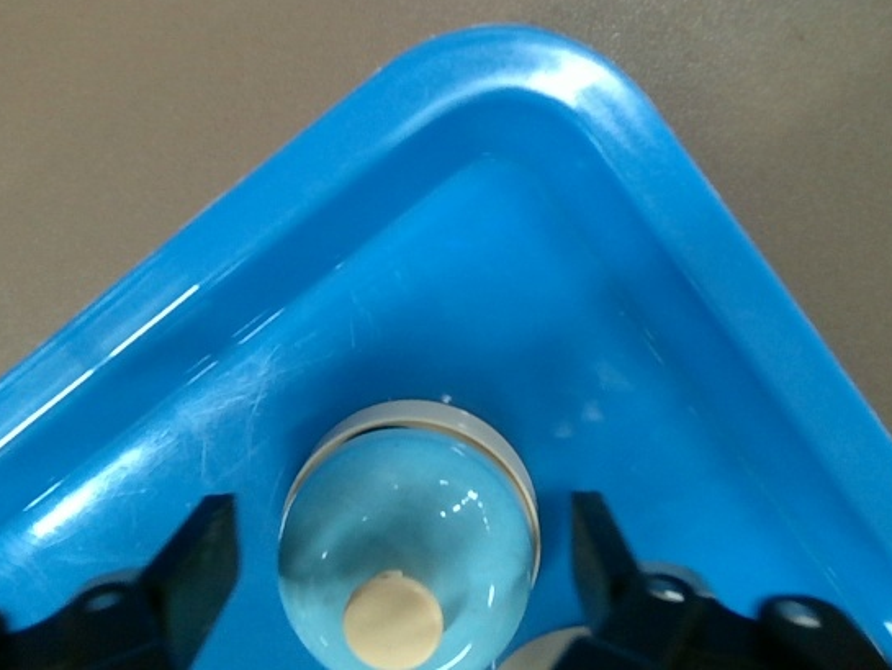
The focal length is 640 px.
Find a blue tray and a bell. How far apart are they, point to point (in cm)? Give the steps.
Blue tray: pixel (572, 99), depth ≈ 12.5 cm
Bell: pixel (408, 523), depth ≈ 13.4 cm
Offset in the image plane ≈ 9.4 cm
Depth offset = 13.4 - 12.5 = 0.9 cm
Straight-line distance = sqrt(offset in the image plane^2 + depth offset^2) = sqrt(9.4^2 + 0.9^2) = 9.4 cm
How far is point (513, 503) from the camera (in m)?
0.144
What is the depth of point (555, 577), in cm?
16.7
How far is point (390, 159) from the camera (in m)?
0.128
